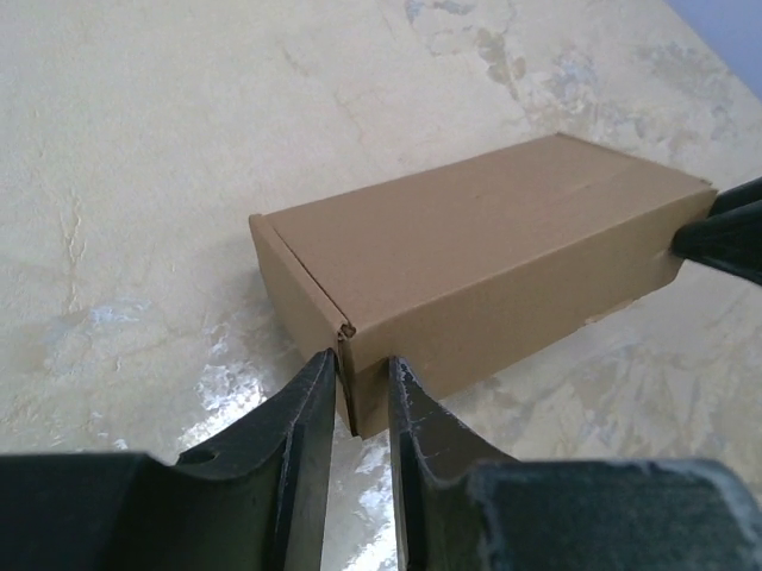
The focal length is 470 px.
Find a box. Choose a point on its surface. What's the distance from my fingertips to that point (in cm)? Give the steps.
Where the fingertips would meet: at (362, 366), depth ≈ 14.8 cm
Box: at (461, 267), depth ≈ 15.9 cm
Forward = object depth - fingertip depth = 15.9 - 14.8 = 1.1 cm
Right of the fingertips ≈ 3.3 cm
Down from the fingertips ≈ -3.2 cm
Total distance = √(forward² + right² + down²) = √(1.1² + 3.3² + (-3.2)²) = 4.7 cm
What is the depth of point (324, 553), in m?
0.20
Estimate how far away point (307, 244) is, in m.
0.17
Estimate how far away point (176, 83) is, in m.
0.26
